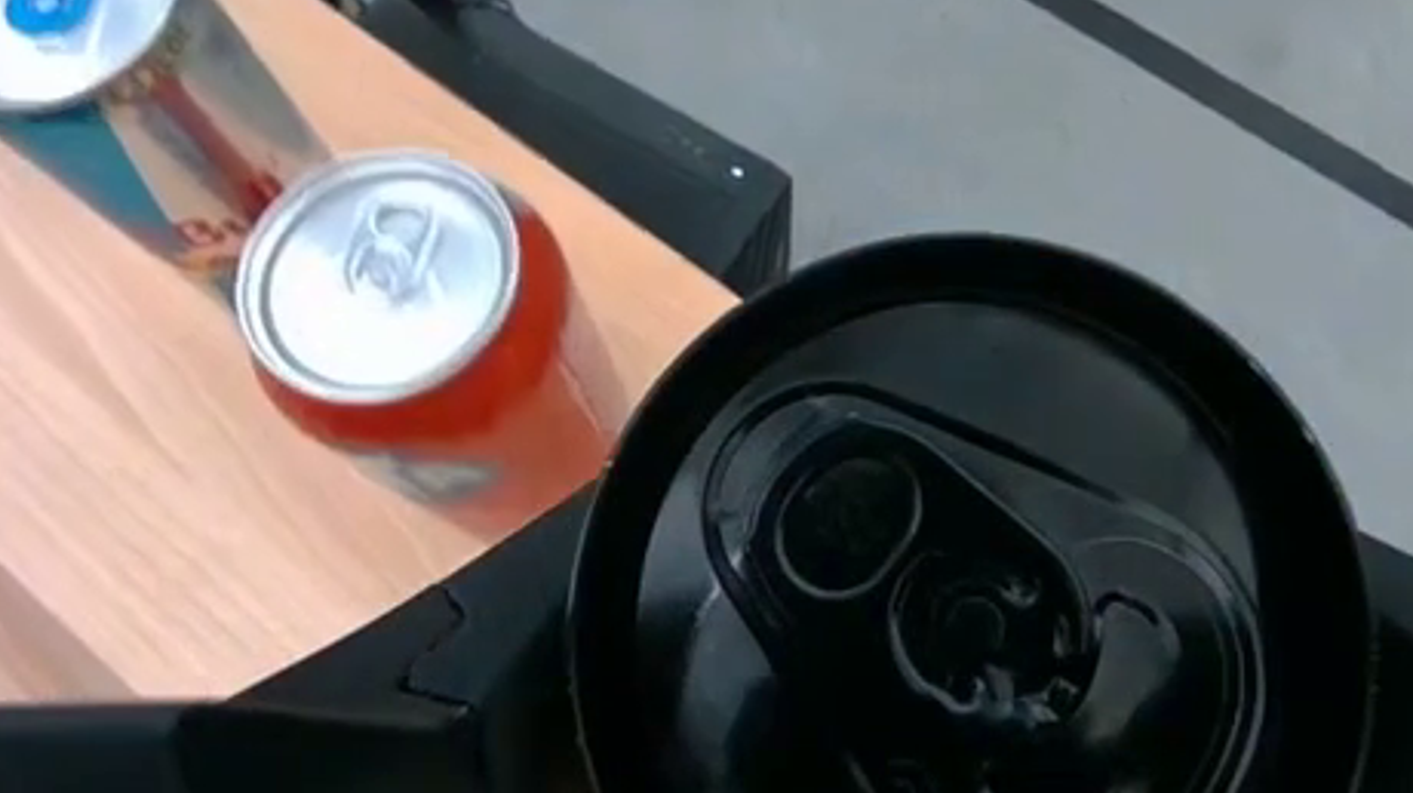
For a 11 cm opening, is the silver lid at 382,256 narrow enough? Answer yes or no. Yes.
Measure how far the silver can at 66,29 and the silver lid at 382,256 are from each other. 8.0 cm.
